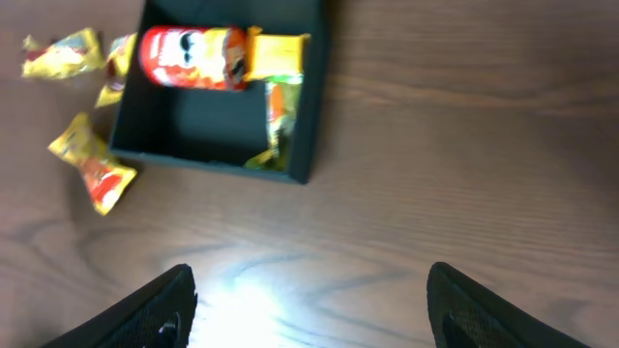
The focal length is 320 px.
Query: When the yellow Apollo cake packet at (78, 146) is dragged toward the photo's centre, which side of it trails, left or right?
Result: left
Query: Using pixel coordinates with the origin at the top-left corner, does the red can at (191, 57) have a smaller x value than the yellow Apollo cake packet at (78, 146)?
Result: no
Query: Which vertical line of a 3x3 composition grid lies closer to the red can at (191, 57): right or left?
Result: left
Query: Rotating the picture 90 degrees counterclockwise, which would sit farther right, the red can at (191, 57) or the yellow Apollo cake packet at (78, 146)?
Result: the yellow Apollo cake packet
